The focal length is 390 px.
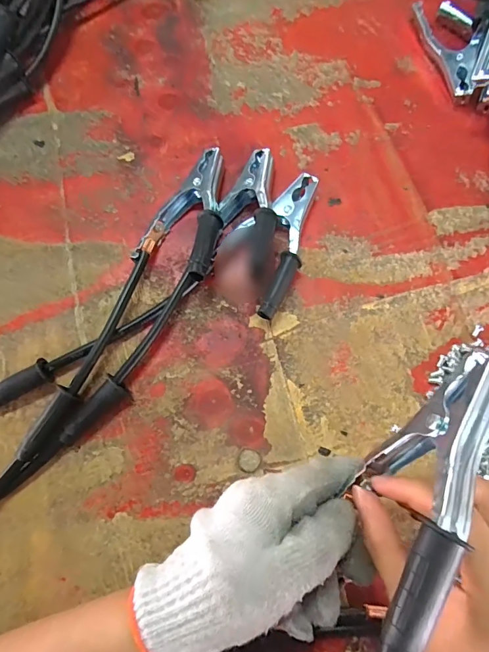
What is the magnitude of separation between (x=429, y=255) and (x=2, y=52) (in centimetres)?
46.9

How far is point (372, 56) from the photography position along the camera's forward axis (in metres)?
0.46

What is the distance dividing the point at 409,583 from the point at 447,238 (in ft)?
1.05

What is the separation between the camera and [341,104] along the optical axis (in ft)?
1.42

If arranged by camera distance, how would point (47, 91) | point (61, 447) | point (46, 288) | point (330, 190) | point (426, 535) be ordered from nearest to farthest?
point (426, 535) → point (61, 447) → point (46, 288) → point (330, 190) → point (47, 91)

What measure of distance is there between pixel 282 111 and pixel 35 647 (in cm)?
48.6

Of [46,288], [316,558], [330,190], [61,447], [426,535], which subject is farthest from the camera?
[330,190]

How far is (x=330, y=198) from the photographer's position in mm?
395

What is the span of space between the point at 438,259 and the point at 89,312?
331 mm

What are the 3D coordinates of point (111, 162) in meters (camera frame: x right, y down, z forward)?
(-0.140, -0.171, 0.412)

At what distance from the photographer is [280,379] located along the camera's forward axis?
340 millimetres

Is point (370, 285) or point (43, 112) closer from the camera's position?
point (370, 285)

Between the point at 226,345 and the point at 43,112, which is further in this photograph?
the point at 43,112

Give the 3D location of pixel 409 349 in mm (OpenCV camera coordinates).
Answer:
(147, 21, 350)

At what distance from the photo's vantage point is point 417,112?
432 mm

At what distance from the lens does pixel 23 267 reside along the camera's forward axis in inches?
14.45

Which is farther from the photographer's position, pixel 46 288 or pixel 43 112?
pixel 43 112

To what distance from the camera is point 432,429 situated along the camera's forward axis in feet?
0.65

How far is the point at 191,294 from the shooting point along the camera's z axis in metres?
0.36

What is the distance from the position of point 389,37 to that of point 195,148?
0.900ft

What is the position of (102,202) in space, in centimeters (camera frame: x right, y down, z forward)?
(-14.2, -12.4, 39.4)

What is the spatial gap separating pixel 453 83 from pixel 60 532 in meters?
0.57

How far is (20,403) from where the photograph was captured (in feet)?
1.09
